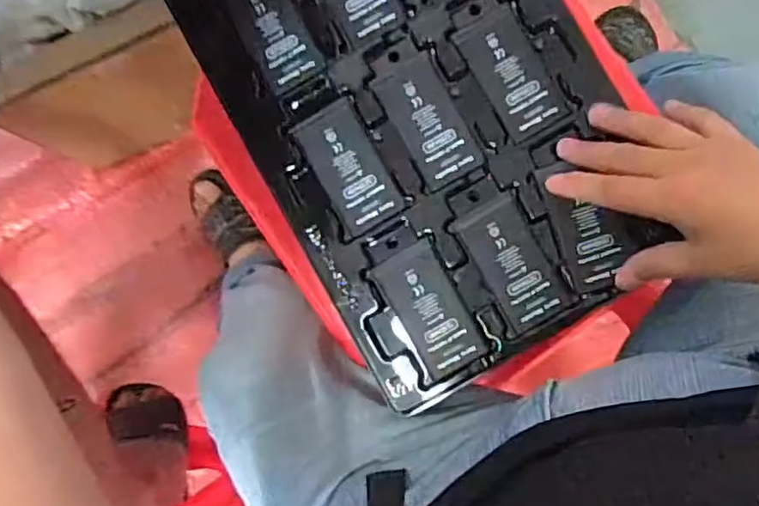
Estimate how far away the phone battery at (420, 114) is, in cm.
43.4
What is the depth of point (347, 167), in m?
0.433
